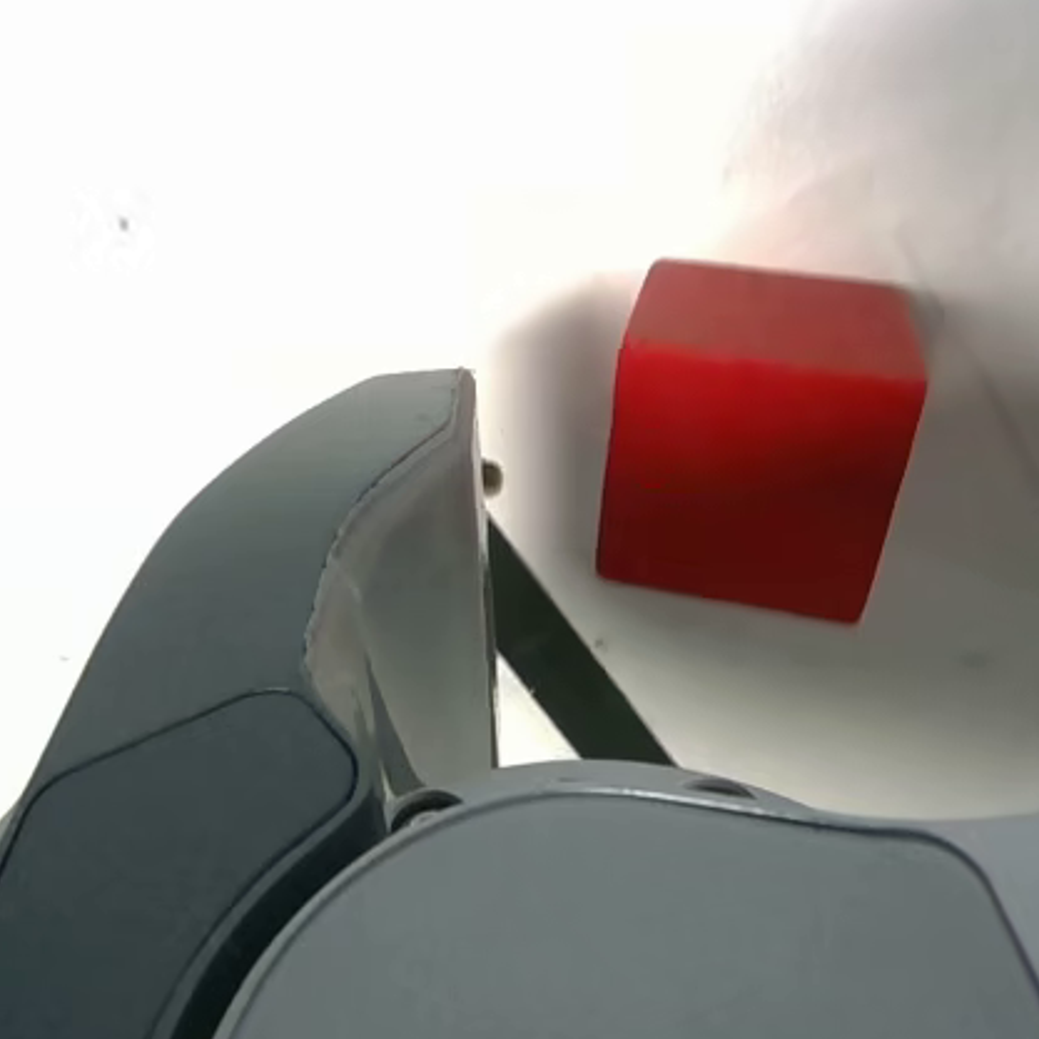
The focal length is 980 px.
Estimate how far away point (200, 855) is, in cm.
6.4
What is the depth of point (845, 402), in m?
0.127
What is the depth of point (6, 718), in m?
0.288
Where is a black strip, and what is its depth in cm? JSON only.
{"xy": [566, 681], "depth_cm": 21.6}
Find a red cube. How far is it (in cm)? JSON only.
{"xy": [766, 387], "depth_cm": 12.9}
